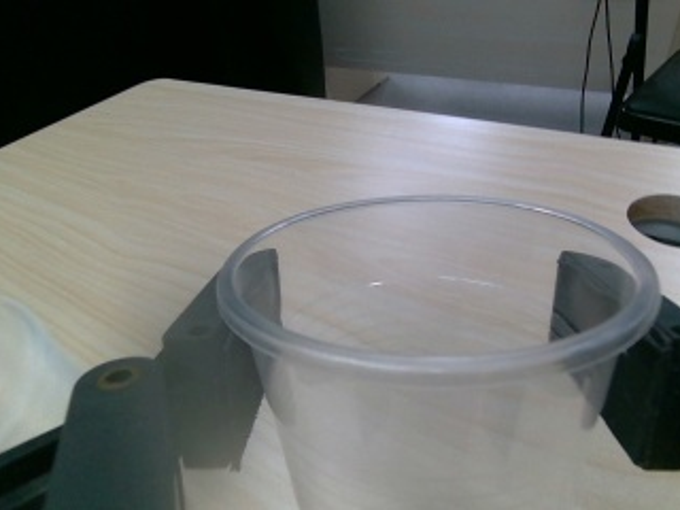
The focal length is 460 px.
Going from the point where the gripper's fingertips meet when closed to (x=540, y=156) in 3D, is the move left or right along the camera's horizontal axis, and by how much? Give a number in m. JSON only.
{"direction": "right", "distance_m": 0.119}

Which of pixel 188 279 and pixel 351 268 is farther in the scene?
pixel 188 279

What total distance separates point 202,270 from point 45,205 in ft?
0.567

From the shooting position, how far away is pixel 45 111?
767 millimetres

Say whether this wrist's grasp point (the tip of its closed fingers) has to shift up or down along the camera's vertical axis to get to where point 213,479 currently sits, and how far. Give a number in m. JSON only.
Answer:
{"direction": "down", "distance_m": 0.074}

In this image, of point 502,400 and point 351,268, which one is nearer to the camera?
point 502,400

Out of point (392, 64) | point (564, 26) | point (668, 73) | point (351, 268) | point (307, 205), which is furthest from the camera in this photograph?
point (392, 64)

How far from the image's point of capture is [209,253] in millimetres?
280

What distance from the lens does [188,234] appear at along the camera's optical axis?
29.9cm

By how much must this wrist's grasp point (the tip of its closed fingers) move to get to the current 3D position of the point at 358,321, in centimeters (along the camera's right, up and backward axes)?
(-1.3, -1.0, -1.5)

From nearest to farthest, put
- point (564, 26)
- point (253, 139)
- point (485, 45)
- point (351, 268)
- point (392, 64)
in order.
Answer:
point (351, 268)
point (253, 139)
point (564, 26)
point (485, 45)
point (392, 64)

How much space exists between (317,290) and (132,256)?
211 millimetres

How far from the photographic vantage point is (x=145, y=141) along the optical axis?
16.63 inches

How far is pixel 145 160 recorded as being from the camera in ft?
1.286

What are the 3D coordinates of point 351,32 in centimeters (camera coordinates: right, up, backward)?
(4.2, 75.4, -156.4)

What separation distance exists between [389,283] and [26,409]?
0.185 meters

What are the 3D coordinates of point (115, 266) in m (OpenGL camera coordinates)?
(-0.133, -0.007, -0.285)

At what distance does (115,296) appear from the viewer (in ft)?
0.867

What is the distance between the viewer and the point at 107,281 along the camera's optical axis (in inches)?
10.85

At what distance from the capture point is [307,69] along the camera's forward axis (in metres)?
1.299

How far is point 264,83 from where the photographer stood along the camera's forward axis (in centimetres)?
117.2

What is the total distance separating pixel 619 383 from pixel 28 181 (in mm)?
446

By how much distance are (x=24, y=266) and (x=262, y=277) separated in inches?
10.70

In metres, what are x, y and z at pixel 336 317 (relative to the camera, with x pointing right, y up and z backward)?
(-0.001, -0.017, -0.123)

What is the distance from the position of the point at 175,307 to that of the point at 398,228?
0.544 feet

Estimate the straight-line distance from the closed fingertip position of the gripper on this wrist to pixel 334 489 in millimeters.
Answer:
51

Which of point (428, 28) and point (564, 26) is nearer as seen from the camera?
point (564, 26)
